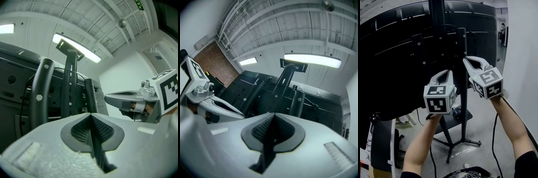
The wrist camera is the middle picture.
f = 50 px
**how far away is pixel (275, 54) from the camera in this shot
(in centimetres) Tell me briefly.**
Pixel (275, 54) has a depth from the camera of 140.8 centimetres.

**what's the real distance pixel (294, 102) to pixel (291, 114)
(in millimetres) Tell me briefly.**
Going straight from pixel (294, 102) to pixel (291, 114) covers 48 millimetres.

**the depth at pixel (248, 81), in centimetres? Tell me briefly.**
The camera sees pixel (248, 81) at a depth of 50.6 centimetres.

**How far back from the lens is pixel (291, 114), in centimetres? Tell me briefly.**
The distance between the lens and pixel (291, 114) is 15.9 centimetres.

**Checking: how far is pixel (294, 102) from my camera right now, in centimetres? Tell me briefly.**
The depth of pixel (294, 102) is 17.9 centimetres.

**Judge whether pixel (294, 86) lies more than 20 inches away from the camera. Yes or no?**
No

